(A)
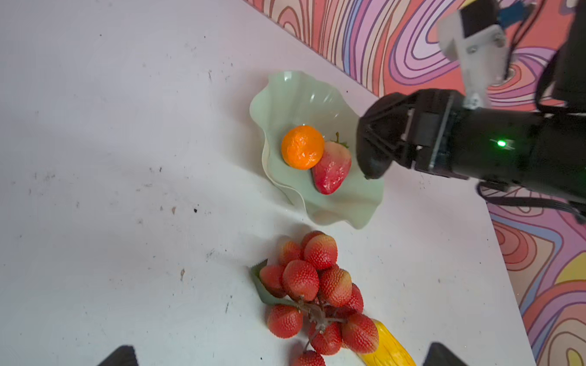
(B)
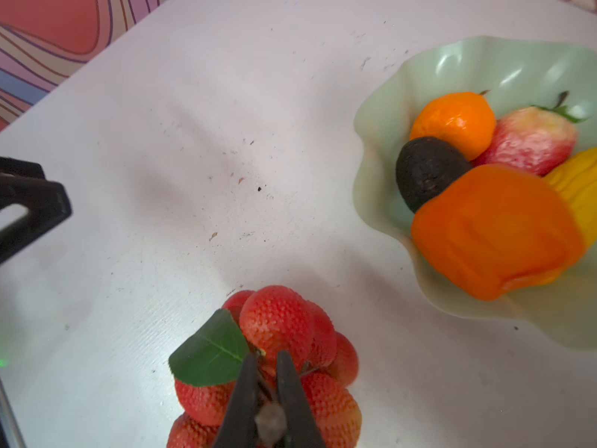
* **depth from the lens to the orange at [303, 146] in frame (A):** 40.3 centimetres
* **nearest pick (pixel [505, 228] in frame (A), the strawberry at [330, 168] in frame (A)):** the strawberry at [330, 168] in frame (A)
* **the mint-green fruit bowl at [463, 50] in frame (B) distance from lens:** 24.8 centimetres
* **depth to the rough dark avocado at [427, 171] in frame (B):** 21.7 centimetres
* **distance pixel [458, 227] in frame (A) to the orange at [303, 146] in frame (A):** 47.6 centimetres
